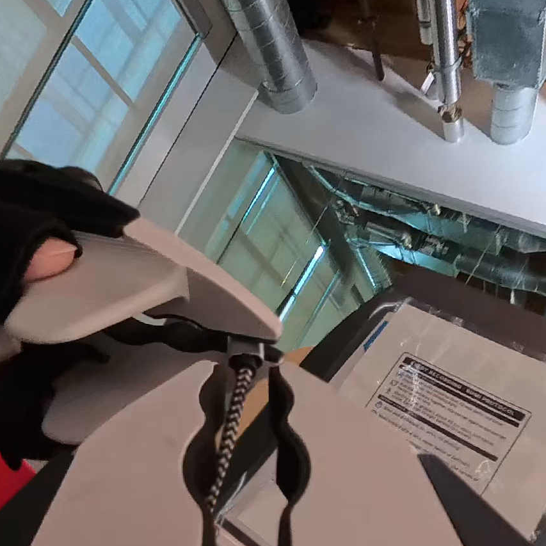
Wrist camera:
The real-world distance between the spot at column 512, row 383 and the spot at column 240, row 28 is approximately 315.4 centimetres.
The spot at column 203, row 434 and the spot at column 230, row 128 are 377.0 centimetres apart.
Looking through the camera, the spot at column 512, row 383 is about 46.7 centimetres away.
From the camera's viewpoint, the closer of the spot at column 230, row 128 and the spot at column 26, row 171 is the spot at column 26, row 171.
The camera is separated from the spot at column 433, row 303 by 62.6 centimetres.
